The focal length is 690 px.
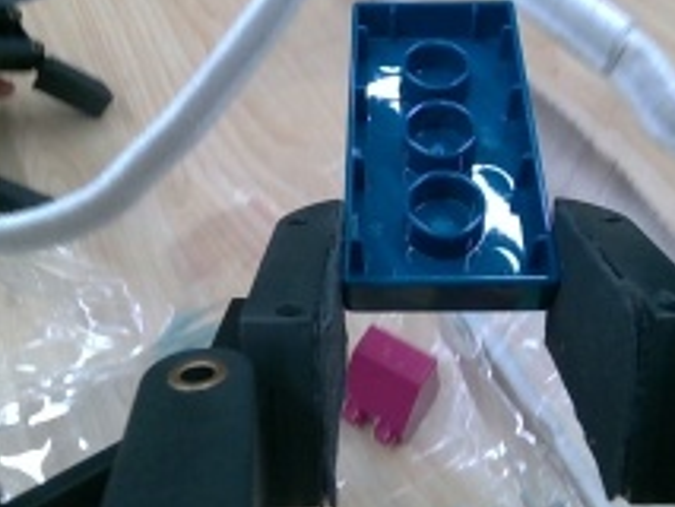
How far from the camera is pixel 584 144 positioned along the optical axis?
0.37 metres

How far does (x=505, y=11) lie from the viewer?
14.2 cm

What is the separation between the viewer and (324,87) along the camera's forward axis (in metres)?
0.41

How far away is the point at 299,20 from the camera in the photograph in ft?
1.47

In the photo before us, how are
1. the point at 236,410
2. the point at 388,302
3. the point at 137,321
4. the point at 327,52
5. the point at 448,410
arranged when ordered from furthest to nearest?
the point at 327,52, the point at 137,321, the point at 448,410, the point at 388,302, the point at 236,410

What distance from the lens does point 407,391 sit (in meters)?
0.27

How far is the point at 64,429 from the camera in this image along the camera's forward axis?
1.011ft

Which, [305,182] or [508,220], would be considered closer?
[508,220]

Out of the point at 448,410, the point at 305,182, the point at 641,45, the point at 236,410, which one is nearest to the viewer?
the point at 236,410

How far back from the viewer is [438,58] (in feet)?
0.45

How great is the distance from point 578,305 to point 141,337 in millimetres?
271

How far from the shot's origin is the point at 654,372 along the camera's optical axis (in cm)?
7.1

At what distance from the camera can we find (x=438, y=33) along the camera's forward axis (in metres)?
0.15

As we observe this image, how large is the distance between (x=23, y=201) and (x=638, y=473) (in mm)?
326

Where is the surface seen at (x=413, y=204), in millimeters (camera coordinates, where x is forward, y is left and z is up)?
(110, -12, 8)

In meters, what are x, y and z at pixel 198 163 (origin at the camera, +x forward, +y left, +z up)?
(0.385, 0.076, 0.050)

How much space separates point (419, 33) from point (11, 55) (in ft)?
0.96

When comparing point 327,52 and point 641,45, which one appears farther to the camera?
point 327,52

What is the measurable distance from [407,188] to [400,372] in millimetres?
167

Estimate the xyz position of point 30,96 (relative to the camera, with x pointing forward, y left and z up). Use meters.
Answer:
(0.426, 0.186, 0.096)

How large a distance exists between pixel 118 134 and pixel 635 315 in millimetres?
374

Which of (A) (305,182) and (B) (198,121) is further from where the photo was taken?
(A) (305,182)

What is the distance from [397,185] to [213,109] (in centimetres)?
4.0
